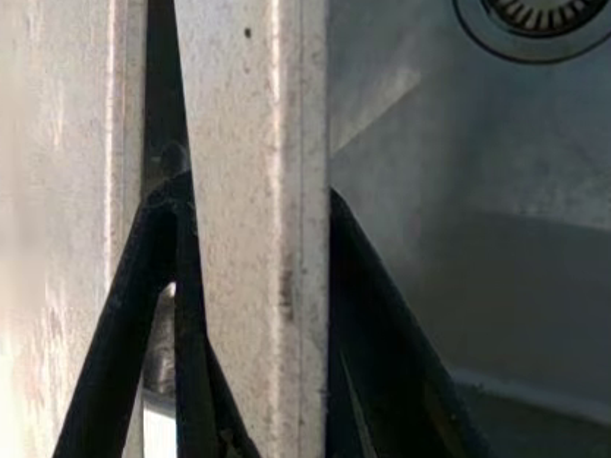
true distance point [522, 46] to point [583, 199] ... 4 inches
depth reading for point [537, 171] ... 24 inches
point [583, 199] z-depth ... 24 inches
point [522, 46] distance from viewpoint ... 25 inches
